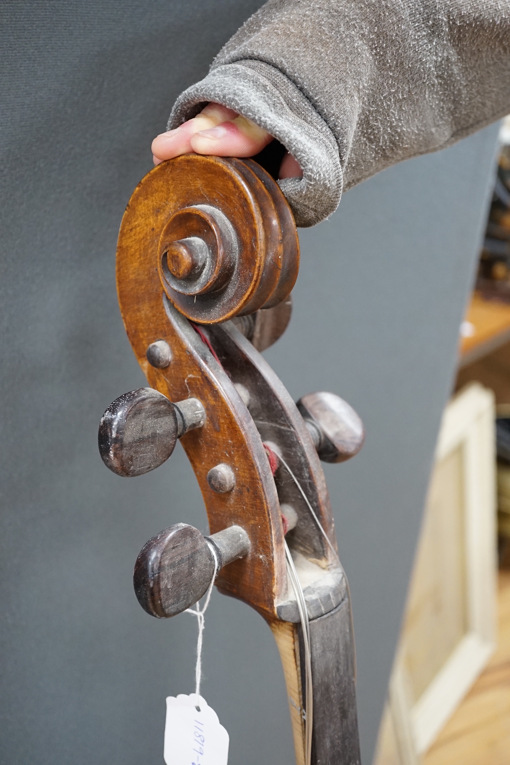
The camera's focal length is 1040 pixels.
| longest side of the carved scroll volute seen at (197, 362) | 21 centimetres |
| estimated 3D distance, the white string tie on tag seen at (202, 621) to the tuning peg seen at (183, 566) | 7 centimetres |
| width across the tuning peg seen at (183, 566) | 3 centimetres |
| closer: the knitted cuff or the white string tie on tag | The knitted cuff |
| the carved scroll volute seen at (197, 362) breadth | 7 centimetres |
